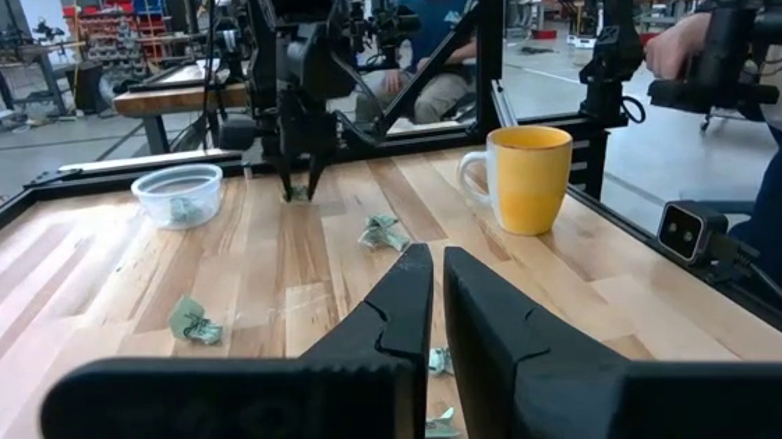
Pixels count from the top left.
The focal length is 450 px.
[request] Would you need to slide right to line up with the orange cup at pixel (530,179)? Answer in JSON.
[reply] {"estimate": true}
[request] Going 0.7 m along the direction the fingers point: short of the orange cup at pixel (530,179) still? Answer in JSON.
[reply] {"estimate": false}
